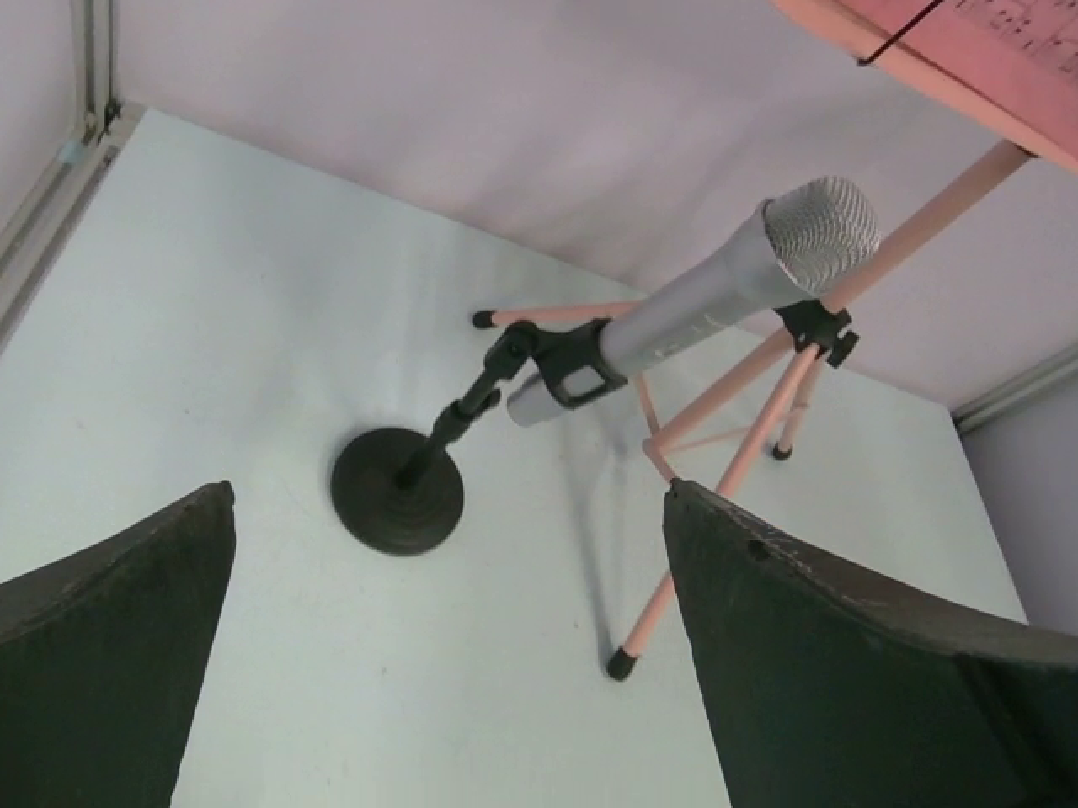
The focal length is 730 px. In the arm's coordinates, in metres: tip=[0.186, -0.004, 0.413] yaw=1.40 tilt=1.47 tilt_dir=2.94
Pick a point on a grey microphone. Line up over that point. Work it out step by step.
Grey microphone: pixel (805, 236)
Spot straight below the gripper: (232, 765)
Error right in the image: about 0.164 m
Error up in the image: about 0.158 m
Image right, in the arm's axes = (cos(yaw), sin(yaw)) = (cos(1.40), sin(1.40)) = (0.170, 0.985)
Image up, in the arm's axes = (-sin(yaw), cos(yaw)) = (-0.985, 0.170)
Move = error right * image right + error up * image up = 0.164 * (0.170, 0.985) + 0.158 * (-0.985, 0.170) = (-0.128, 0.188) m
Goal = tip + move = (0.186, -0.004) + (-0.128, 0.188) = (0.058, 0.184) m
Length of the move = sqrt((-0.128)^2 + 0.188^2) = 0.227 m
Lined up already (within 0.02 m)? 0.227 >= 0.02, so no
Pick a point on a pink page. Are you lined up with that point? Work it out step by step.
Pink page: pixel (1058, 58)
Spot straight below the gripper: (232, 765)
Error right in the image: about 0.280 m
Error up in the image: about 0.251 m
Image right, in the arm's axes = (cos(yaw), sin(yaw)) = (cos(1.40), sin(1.40)) = (0.170, 0.985)
Image up, in the arm's axes = (-sin(yaw), cos(yaw)) = (-0.985, 0.170)
Move = error right * image right + error up * image up = 0.280 * (0.170, 0.985) + 0.251 * (-0.985, 0.170) = (-0.200, 0.318) m
Goal = tip + move = (0.186, -0.004) + (-0.200, 0.318) = (-0.014, 0.314) m
Length of the move = sqrt((-0.200)^2 + 0.318^2) = 0.376 m
Lined up (within 0.02 m)? 0.376 >= 0.02, so no
